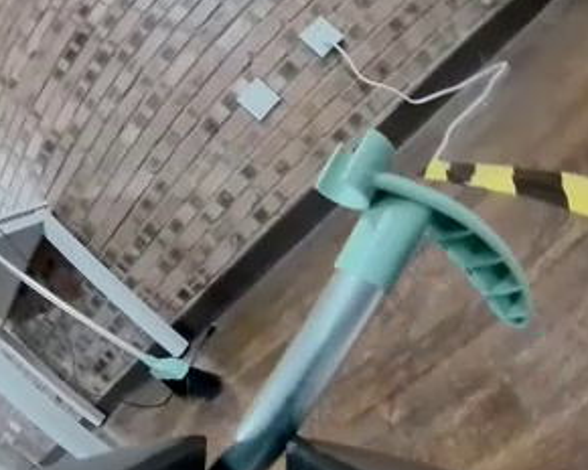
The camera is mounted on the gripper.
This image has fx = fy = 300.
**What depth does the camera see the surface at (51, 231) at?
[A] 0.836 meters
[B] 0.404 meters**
A

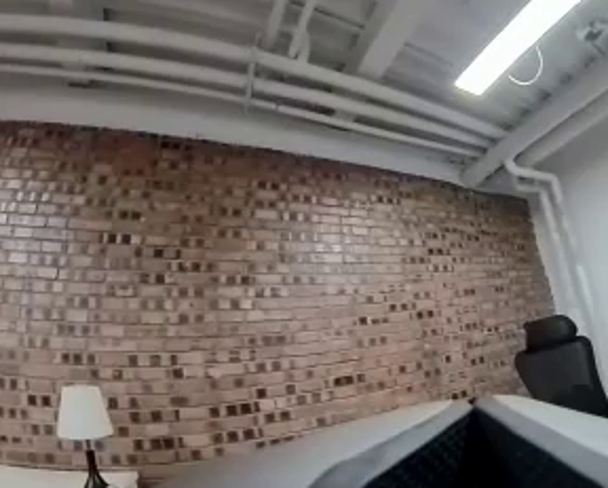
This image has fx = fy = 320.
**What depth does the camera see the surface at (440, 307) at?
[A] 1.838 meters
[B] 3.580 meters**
A

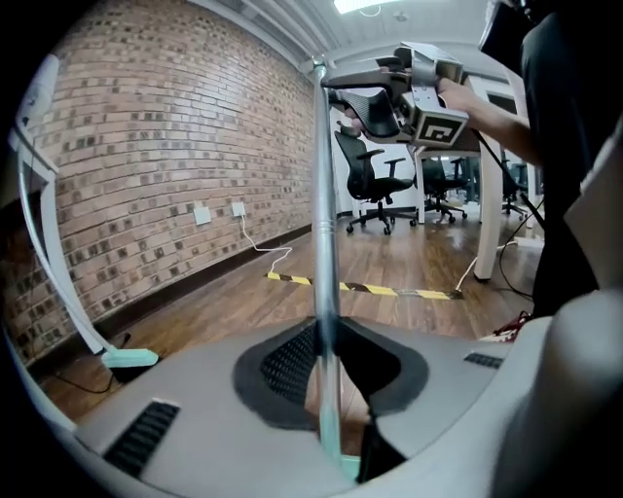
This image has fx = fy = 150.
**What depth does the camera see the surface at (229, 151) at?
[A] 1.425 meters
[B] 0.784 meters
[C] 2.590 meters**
B

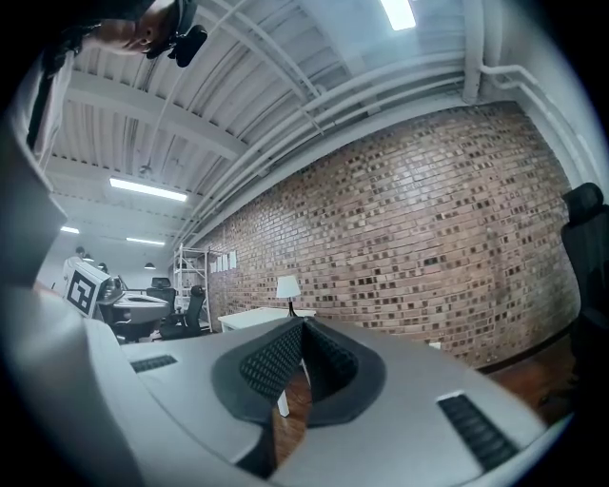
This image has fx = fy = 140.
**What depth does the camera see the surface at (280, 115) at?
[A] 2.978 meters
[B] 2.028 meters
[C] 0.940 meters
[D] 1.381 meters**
D

